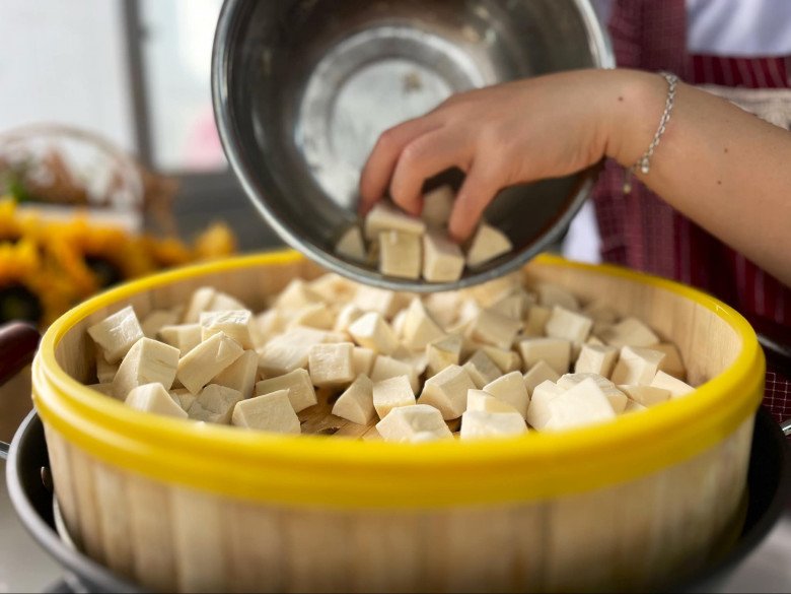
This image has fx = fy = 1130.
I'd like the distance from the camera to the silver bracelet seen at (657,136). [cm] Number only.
57.3
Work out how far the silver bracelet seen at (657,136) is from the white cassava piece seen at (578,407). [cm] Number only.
17.0
